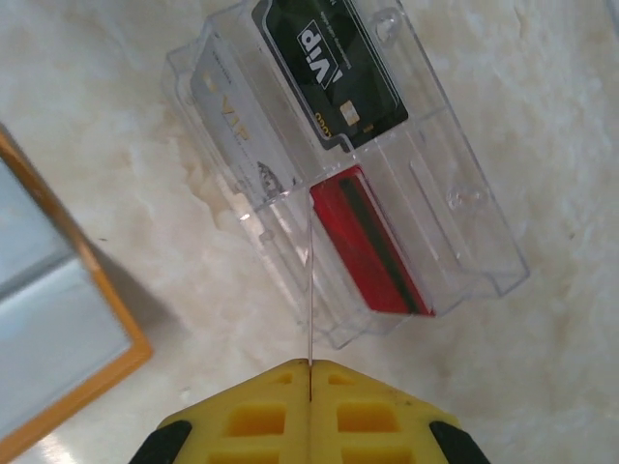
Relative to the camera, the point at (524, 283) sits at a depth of 32.7 cm.
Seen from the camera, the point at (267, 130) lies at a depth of 20.1 cm.
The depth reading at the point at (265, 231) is 25.3 cm.
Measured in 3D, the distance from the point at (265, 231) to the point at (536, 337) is 25.6 cm.
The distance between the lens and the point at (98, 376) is 19.4 cm.
